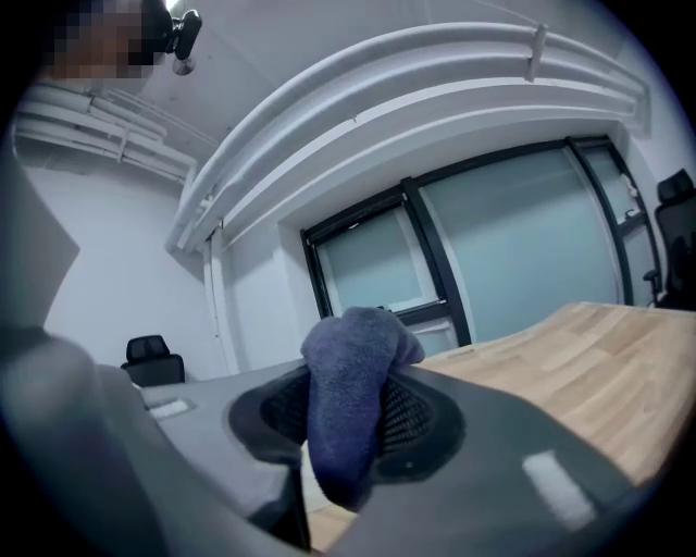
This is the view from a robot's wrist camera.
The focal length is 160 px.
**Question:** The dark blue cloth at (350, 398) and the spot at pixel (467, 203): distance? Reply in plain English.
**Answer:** Around 1312 mm.

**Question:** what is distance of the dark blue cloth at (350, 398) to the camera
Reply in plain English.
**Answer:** That's 62 mm.

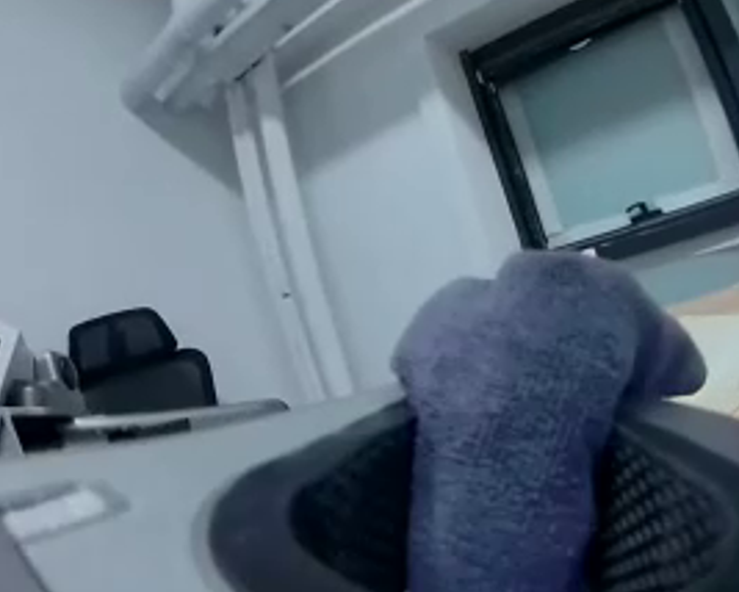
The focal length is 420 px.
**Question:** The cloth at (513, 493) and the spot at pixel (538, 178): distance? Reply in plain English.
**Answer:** Around 1588 mm.

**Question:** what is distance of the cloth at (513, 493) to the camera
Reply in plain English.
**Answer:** That's 69 mm.

